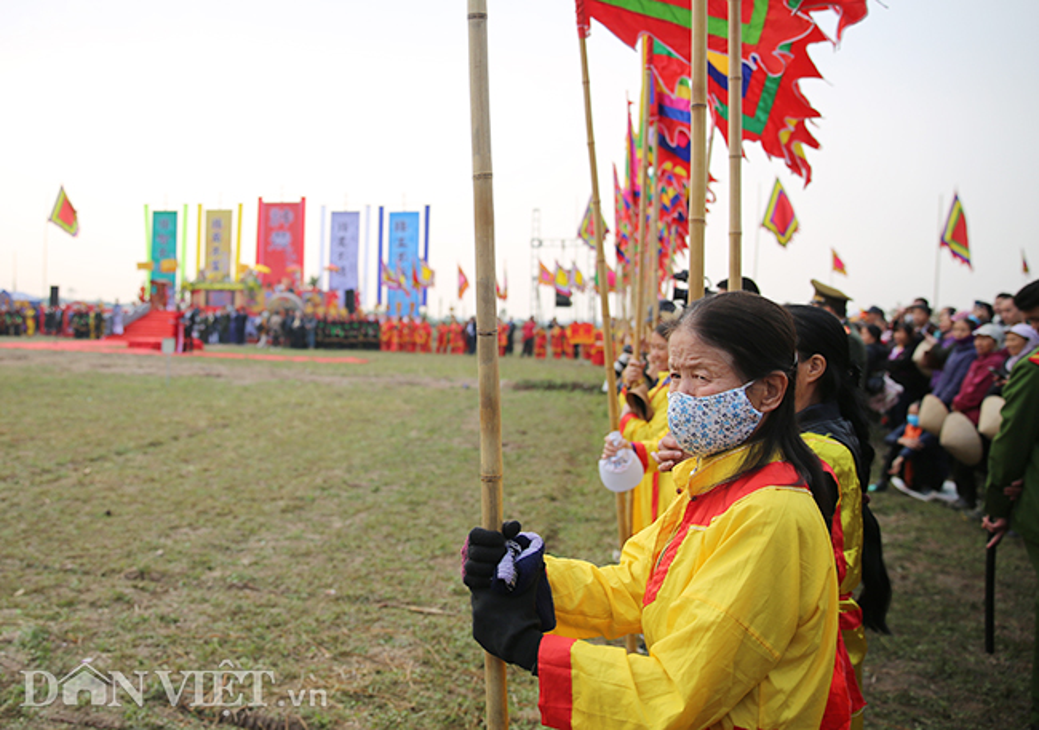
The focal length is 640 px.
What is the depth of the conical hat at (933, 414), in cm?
542.6
